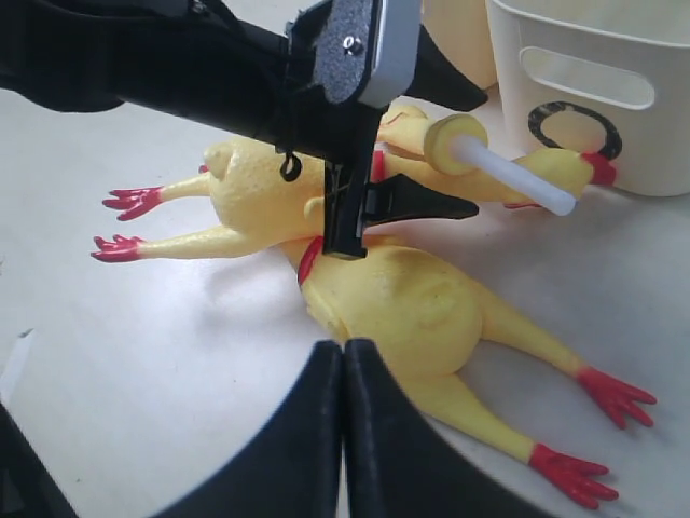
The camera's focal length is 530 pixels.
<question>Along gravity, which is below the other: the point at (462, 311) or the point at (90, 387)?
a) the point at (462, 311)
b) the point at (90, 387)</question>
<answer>b) the point at (90, 387)</answer>
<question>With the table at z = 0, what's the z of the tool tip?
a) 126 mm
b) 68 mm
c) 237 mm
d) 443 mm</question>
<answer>c) 237 mm</answer>
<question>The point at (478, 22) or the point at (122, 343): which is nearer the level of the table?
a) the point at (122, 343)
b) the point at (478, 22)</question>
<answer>a) the point at (122, 343)</answer>
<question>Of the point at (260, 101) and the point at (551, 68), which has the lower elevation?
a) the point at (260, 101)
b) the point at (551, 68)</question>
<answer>b) the point at (551, 68)</answer>
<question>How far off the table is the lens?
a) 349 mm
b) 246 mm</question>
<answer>a) 349 mm</answer>
